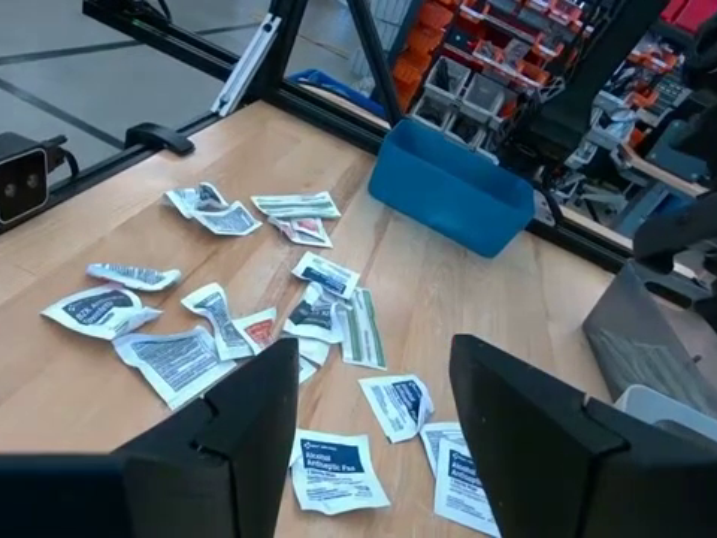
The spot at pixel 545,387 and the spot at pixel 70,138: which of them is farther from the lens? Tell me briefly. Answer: The spot at pixel 70,138.
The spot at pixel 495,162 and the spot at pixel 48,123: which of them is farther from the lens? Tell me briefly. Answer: The spot at pixel 48,123.
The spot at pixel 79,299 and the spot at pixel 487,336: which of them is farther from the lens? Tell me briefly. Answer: The spot at pixel 487,336.
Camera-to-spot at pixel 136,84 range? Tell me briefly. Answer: Close to 2365 mm.
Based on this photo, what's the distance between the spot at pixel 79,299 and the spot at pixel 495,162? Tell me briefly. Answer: Roughly 518 mm in a straight line.
